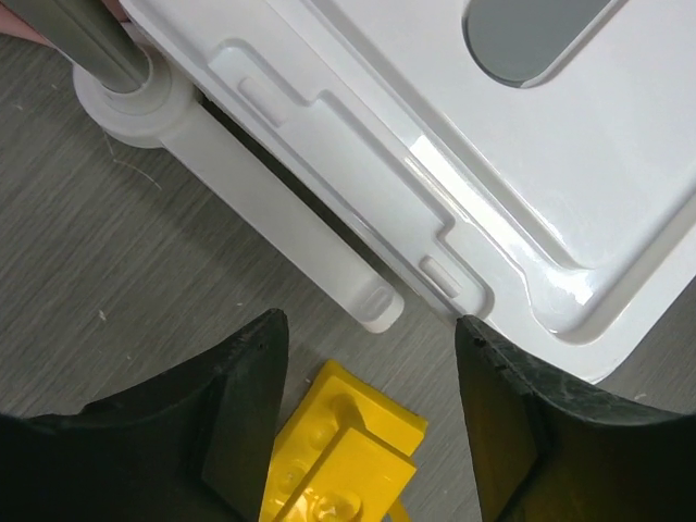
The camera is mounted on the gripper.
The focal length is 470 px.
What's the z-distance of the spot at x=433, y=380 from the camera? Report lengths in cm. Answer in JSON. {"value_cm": 30.3}
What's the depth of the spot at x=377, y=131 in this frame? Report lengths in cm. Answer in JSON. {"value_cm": 14.9}
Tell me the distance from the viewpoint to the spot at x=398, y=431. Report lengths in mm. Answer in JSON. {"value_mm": 287}
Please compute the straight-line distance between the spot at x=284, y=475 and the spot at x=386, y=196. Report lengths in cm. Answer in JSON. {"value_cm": 20.0}
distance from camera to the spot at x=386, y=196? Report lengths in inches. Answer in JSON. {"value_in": 6.0}
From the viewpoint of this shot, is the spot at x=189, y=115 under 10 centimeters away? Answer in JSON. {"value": false}
